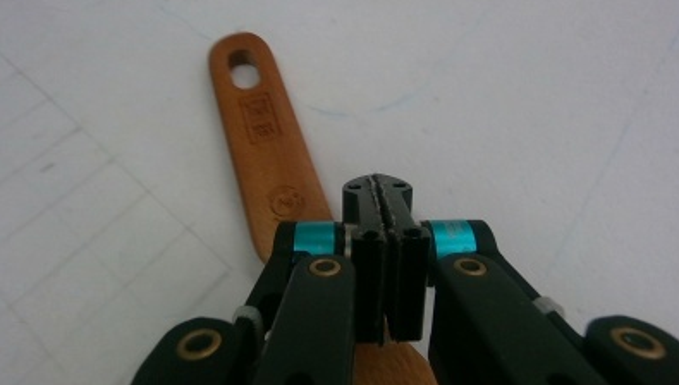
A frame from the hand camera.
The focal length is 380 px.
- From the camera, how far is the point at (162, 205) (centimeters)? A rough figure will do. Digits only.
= 11
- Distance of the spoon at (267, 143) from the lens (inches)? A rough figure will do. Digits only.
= 4
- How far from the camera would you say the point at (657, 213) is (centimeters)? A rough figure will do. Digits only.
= 12
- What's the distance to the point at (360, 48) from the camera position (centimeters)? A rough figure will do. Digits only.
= 15
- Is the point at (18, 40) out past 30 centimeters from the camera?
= Nope
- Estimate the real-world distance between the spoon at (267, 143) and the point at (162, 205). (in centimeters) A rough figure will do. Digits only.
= 4
